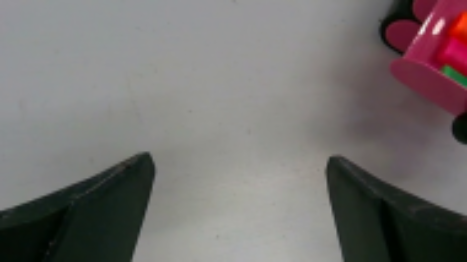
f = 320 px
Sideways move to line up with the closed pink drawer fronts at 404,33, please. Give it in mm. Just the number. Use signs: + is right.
+195

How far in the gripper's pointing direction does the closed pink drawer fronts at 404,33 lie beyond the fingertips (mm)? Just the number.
261

